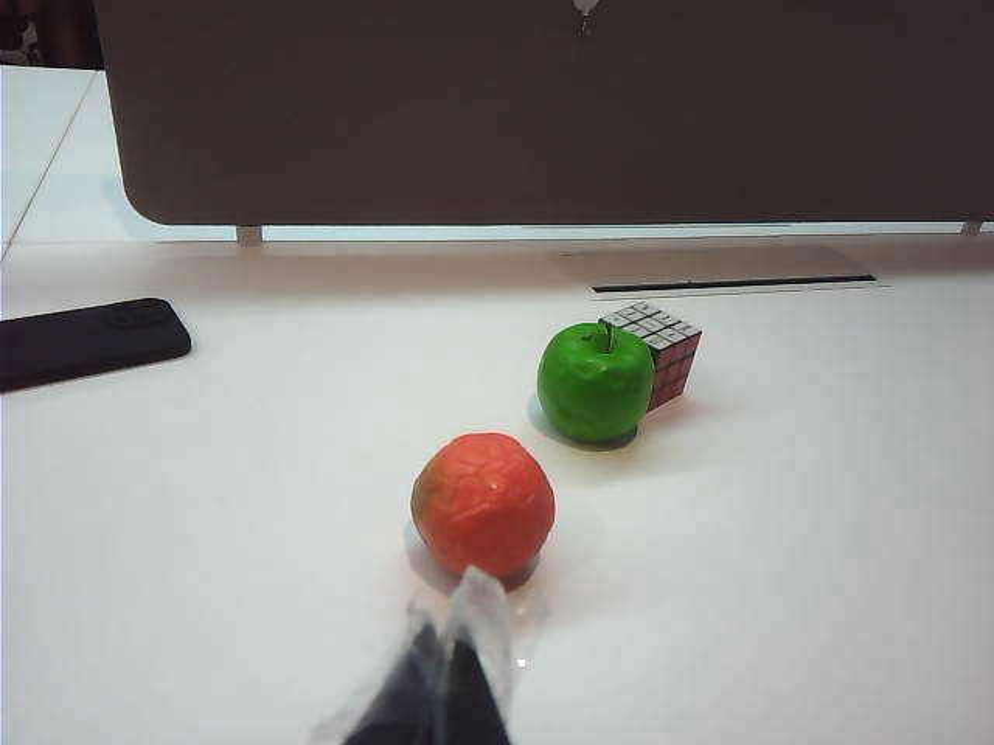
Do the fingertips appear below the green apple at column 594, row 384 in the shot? Yes.
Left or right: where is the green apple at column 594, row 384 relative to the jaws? Right.
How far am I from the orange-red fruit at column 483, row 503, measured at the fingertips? 24 cm.
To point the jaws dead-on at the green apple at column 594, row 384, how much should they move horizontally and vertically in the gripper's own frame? 6 cm to the right / 14 cm down.
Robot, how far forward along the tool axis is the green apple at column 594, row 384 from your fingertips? 33 cm.
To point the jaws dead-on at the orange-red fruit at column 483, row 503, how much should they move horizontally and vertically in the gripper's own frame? 1 cm to the left / 14 cm down.
